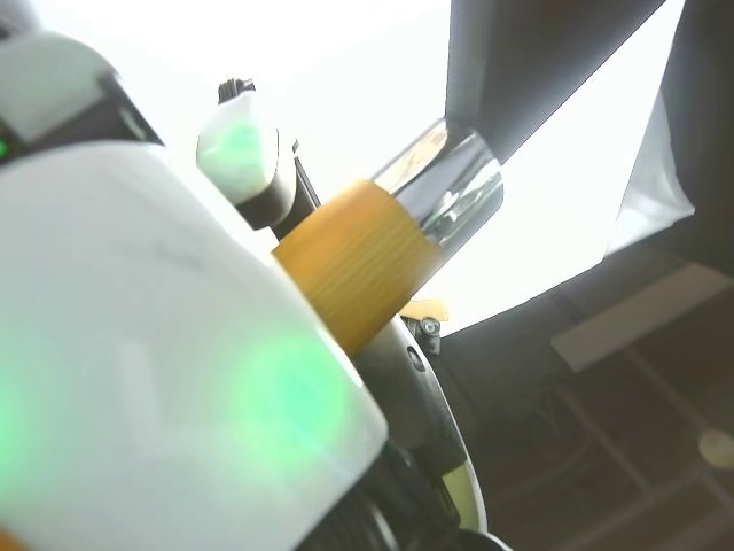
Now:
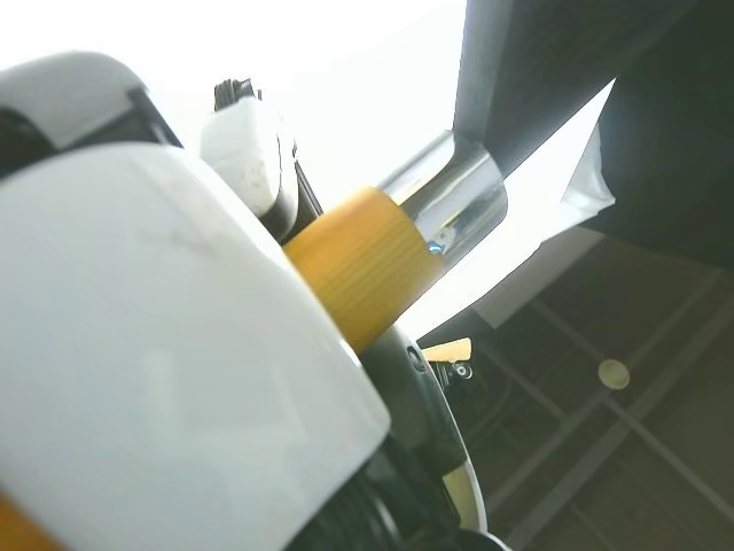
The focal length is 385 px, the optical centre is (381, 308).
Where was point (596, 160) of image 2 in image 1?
[667, 158]
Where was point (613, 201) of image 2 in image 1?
[692, 211]
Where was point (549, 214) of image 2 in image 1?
[608, 219]
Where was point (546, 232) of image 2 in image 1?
[608, 242]
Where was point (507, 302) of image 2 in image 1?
[595, 345]
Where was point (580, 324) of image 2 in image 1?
[684, 383]
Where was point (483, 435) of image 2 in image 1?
[547, 487]
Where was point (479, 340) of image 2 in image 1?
[558, 384]
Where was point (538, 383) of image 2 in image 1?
[621, 443]
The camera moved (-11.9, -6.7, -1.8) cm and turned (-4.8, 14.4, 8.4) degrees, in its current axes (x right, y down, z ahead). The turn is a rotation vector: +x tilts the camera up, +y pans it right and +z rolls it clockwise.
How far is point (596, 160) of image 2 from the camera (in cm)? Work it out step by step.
In image 1: (667, 158)
Lens distortion: too large to triangulate
Depth: about 59.5 cm
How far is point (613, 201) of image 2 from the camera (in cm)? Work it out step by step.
In image 1: (692, 211)
Lens distortion: too large to triangulate
Depth: about 67.0 cm
